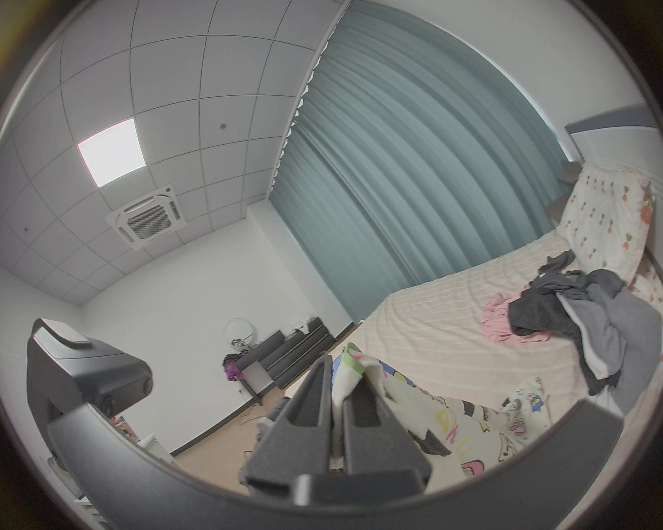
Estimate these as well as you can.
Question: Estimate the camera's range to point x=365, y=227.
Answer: 1.99 meters

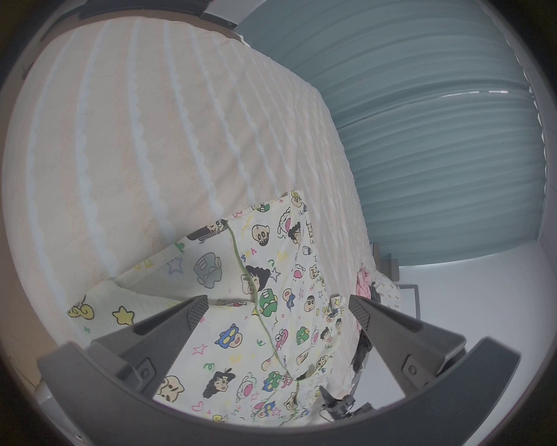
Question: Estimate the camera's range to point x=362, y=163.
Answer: 1.19 meters

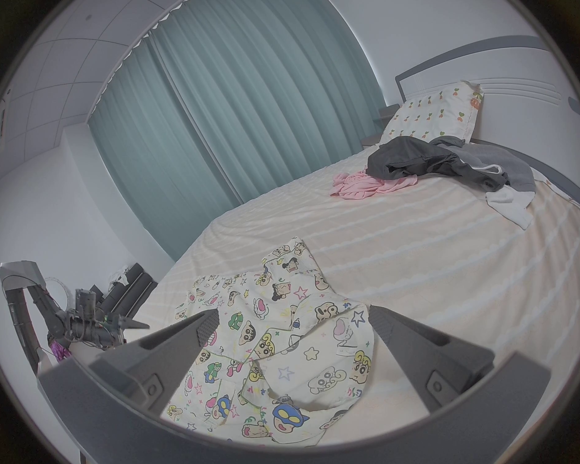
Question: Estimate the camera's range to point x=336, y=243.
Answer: 0.41 meters

